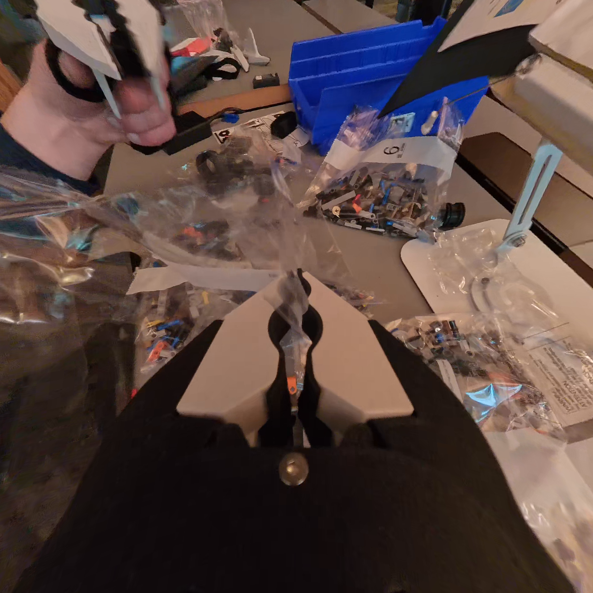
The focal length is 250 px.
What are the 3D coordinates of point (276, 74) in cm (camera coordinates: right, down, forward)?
(-4.2, -47.8, 53.5)

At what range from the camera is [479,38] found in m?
0.23

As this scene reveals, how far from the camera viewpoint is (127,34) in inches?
5.77

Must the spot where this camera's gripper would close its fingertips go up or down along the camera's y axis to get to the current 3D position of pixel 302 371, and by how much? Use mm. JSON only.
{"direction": "down", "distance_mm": 88}

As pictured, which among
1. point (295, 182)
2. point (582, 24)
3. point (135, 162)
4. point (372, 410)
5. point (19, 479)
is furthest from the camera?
point (135, 162)

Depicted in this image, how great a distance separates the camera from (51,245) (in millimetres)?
309

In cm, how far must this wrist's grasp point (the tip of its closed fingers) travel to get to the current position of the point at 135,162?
51.1

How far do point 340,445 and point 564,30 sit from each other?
0.879 ft

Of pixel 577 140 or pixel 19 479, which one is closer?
pixel 577 140

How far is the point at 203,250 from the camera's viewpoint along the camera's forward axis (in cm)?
13.0

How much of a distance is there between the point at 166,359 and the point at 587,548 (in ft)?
1.08

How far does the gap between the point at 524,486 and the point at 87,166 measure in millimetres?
483

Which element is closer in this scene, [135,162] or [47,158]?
[47,158]

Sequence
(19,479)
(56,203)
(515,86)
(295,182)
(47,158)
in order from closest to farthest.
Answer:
1. (515,86)
2. (19,479)
3. (47,158)
4. (56,203)
5. (295,182)

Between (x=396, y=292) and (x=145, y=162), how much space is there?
51.1 cm

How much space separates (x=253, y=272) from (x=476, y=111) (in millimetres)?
553

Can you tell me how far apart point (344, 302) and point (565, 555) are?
7.94 inches

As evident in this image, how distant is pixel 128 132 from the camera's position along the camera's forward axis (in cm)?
24.6

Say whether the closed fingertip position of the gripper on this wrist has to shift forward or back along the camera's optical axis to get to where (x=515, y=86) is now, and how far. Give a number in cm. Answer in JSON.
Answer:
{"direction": "forward", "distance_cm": 2.8}

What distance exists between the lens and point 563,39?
0.15 m

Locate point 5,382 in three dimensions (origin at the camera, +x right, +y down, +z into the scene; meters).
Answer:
(-0.289, 0.085, 0.247)

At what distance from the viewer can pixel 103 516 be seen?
0.04 metres

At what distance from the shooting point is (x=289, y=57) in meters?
0.61

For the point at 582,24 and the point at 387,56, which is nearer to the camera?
the point at 582,24

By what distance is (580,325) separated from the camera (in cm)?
24.5

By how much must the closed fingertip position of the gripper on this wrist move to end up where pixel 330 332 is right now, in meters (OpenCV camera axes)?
(0.012, 0.028, -0.063)

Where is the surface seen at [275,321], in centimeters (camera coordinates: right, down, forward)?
(-0.8, 1.0, 9.7)
